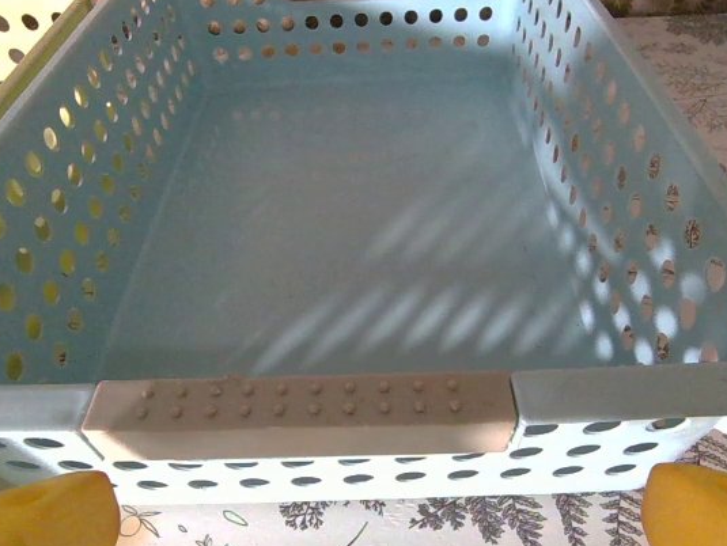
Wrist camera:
### Find the distance between the point at 590,178 and the point at 571,280. Report lengths in centimeters. Roughly is fine.
4cm.

### Under 30cm from the camera, the point at 129,485? Yes or no?
Yes.

### Range to the point at 343,505 in centimeters? Roughly is fine.
16cm.

### For this image, determine the depth of the point at 590,178. Report lengths in centimeters. Roughly is fine.
21cm.

### For this image, determine the depth of the point at 427,416. Report lengths in centimeters. Roughly is fine.
9cm.

### What is the distance between the camera and the point at 571,280 in centimeters? Roughly is fine.
21cm.

### Find the depth of the point at 537,146. Report lengths in centimeters. Roughly is fine.
27cm.

### Estimate the distance that separates the point at 343,505 and the point at 427,416. Report lengths in centimeters. Roughly is fine.
9cm.

